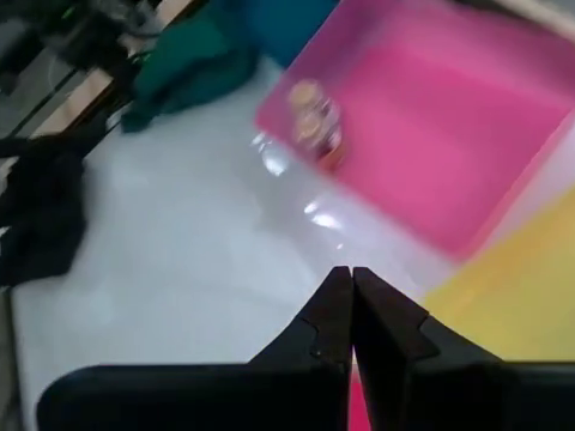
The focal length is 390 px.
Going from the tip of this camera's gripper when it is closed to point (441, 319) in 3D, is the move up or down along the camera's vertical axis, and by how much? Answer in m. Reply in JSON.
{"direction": "down", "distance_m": 0.067}

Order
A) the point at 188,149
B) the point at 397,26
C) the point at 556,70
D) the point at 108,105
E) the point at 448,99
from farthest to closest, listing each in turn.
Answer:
the point at 108,105 → the point at 188,149 → the point at 397,26 → the point at 448,99 → the point at 556,70

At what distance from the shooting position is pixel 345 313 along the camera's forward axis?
2.95 inches

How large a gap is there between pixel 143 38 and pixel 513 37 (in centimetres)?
51.5

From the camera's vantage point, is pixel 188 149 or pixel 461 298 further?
pixel 188 149

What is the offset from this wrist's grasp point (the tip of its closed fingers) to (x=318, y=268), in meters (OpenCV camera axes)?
(0.012, 0.035, 0.283)

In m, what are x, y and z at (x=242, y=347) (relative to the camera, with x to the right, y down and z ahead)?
(-0.045, 0.136, 0.404)

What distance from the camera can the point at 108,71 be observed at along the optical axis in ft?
1.969

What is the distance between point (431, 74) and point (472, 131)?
8.3 centimetres

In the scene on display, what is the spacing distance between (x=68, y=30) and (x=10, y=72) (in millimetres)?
529

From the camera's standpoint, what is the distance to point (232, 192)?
0.485 meters

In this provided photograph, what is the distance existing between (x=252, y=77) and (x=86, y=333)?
15.96 inches

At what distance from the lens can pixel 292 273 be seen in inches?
15.90

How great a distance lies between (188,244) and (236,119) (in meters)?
0.177

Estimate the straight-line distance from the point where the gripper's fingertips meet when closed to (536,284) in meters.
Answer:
0.256

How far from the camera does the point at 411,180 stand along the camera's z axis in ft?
1.212

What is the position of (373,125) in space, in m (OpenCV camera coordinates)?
(0.093, -0.097, 0.412)

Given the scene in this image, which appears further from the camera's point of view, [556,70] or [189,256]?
[189,256]

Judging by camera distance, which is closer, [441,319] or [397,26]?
[441,319]

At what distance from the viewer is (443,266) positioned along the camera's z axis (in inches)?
13.05

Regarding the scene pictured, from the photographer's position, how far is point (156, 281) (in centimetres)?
49.7

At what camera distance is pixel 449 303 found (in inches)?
12.33

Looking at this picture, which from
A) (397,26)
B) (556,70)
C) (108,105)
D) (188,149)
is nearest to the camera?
(556,70)

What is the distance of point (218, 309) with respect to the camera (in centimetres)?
43.5

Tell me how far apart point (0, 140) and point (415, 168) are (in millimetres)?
641

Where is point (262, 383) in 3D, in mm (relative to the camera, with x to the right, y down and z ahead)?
(-2, 15, 35)

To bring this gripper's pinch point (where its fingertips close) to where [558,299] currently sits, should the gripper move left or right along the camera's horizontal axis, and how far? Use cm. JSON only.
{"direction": "right", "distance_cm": 18.8}
